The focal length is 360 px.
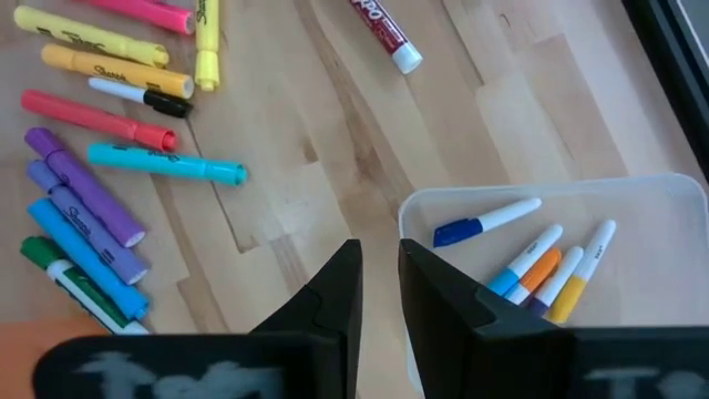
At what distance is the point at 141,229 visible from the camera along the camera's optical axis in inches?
10.96

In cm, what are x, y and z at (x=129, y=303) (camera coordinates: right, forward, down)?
(-16.9, 27.1, 8.0)

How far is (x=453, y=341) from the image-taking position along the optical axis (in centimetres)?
6.5

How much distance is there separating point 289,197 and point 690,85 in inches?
12.27

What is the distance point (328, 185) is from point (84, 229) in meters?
0.190

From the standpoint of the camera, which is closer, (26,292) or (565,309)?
(565,309)

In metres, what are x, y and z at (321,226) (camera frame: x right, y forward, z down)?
(-0.023, 0.284, 0.023)

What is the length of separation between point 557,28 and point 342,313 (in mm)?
317

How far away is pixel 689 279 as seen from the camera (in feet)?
0.899

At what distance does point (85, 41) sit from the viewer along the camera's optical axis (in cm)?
27.9

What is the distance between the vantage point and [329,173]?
28.6 cm

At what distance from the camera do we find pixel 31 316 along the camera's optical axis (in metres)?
0.286

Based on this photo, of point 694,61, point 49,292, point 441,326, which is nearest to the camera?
point 441,326

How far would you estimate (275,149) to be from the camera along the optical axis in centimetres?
28.7

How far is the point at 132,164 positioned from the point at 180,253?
0.077 meters

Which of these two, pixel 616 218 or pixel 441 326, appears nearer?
pixel 441 326

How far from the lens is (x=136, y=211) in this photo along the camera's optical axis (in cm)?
28.8
